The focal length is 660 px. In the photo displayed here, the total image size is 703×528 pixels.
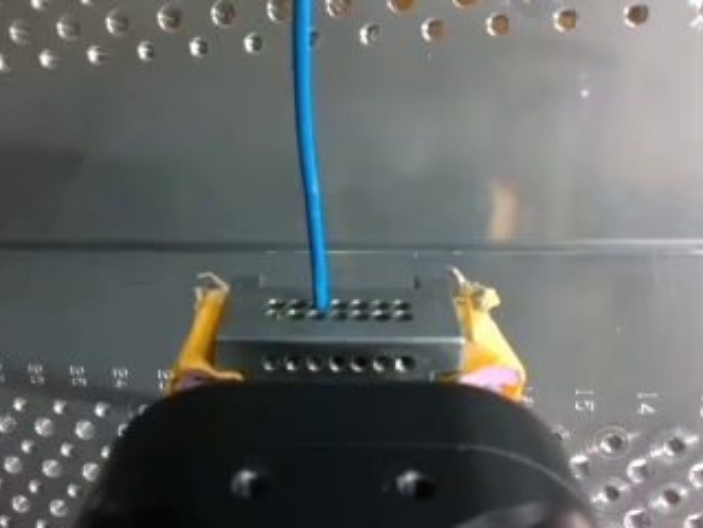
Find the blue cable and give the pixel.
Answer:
[308,141]

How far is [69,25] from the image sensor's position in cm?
26.0

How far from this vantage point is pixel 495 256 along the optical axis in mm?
245

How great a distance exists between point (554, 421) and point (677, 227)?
84 mm

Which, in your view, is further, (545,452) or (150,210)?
(150,210)

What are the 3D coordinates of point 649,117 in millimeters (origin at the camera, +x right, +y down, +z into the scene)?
(98, -48, 222)

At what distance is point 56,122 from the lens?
0.271m

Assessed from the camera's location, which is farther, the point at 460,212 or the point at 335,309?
the point at 460,212

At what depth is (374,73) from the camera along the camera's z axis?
0.785ft

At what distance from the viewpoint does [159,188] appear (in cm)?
26.9

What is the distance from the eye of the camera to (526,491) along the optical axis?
0.072 m

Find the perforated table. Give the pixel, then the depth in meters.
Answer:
(5, 155), 0.280 meters

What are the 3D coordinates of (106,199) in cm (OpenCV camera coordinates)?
(-10.2, -2.7, 27.5)

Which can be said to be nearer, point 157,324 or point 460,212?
point 460,212

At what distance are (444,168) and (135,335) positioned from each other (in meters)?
0.152

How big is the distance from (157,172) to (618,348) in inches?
7.49

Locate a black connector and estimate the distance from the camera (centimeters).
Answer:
[335,348], 11.3 centimeters

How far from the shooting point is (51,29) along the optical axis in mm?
262

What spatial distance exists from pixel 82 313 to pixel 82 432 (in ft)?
0.196

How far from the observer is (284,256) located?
0.263 m
